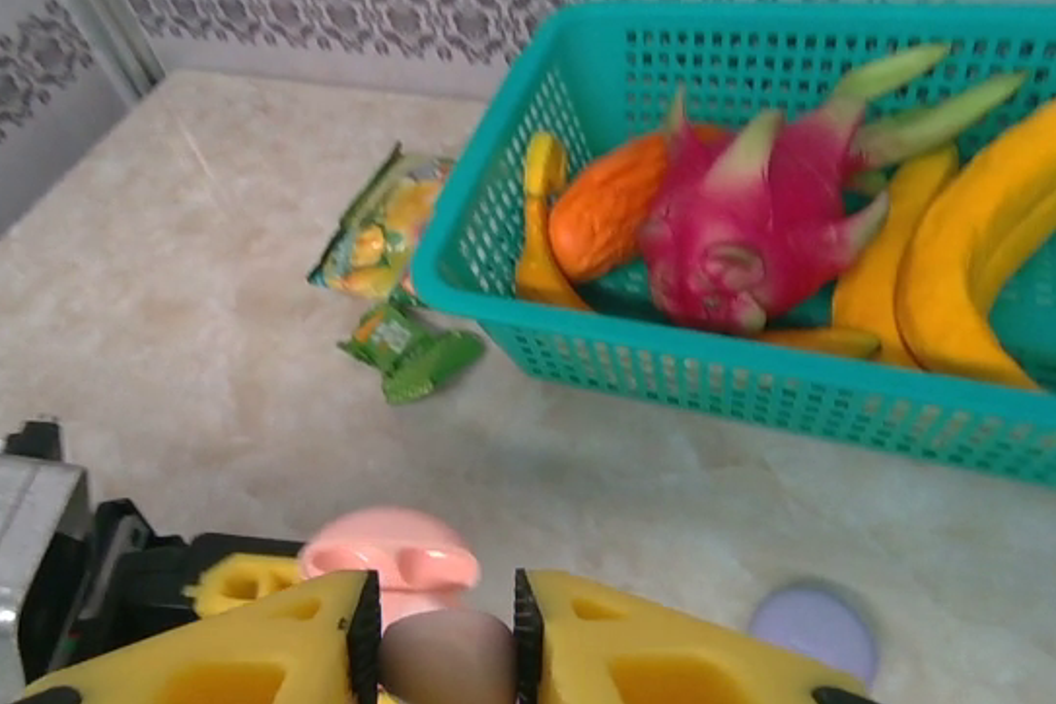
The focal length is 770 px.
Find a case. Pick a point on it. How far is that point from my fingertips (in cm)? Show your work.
Where the fingertips would meet: pixel (450, 608), depth ≈ 9.3 cm
Case: pixel (387, 553), depth ≈ 20.3 cm
Forward = object depth − fingertip depth = 20.3 − 9.3 = 11.0 cm
Right of the fingertips ≈ -1.6 cm
Down from the fingertips ≈ 2.7 cm
Distance = √(forward² + right² + down²) = √(11.0² + (-1.6)² + 2.7²) = 11.4 cm
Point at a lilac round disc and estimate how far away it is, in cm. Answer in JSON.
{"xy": [811, 633], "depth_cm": 31.2}
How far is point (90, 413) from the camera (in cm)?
50.4
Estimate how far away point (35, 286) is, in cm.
60.3
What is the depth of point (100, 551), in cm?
22.7
